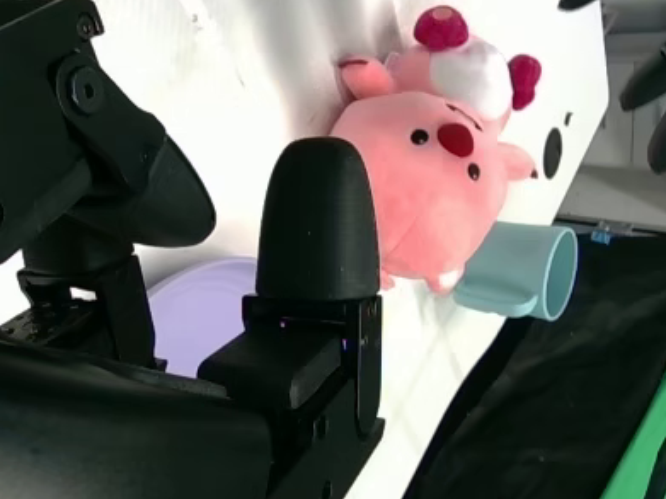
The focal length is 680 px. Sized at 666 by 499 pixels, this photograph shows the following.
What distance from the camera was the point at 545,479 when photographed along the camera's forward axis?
846 mm

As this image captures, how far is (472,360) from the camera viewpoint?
26.91 inches

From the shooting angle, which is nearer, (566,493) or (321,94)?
(321,94)

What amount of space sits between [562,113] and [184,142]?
605mm

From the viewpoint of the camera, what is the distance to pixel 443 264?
0.42 meters

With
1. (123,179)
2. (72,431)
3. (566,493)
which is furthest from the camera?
(566,493)

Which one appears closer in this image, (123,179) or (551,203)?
(123,179)

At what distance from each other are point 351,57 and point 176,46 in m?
0.15

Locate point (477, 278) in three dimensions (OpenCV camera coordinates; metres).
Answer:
(0.124, 0.025, 0.593)

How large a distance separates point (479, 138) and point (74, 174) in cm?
36.0

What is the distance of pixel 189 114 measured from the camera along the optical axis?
1.121 feet

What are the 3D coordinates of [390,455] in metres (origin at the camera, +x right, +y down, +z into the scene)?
(0.048, 0.173, 0.563)

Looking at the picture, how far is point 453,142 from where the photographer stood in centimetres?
41.1

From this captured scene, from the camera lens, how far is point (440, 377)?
0.63 metres

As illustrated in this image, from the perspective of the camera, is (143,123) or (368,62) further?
(368,62)

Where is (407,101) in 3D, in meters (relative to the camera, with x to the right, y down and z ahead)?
(0.045, -0.091, 0.422)

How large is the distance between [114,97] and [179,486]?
0.05 metres

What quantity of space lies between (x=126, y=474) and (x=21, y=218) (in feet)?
0.12

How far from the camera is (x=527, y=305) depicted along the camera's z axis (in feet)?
1.88

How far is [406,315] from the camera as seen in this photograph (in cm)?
55.7

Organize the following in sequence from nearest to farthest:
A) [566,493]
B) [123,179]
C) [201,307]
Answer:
[123,179]
[201,307]
[566,493]

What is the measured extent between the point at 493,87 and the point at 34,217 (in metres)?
0.40

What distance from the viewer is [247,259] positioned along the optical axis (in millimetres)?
365
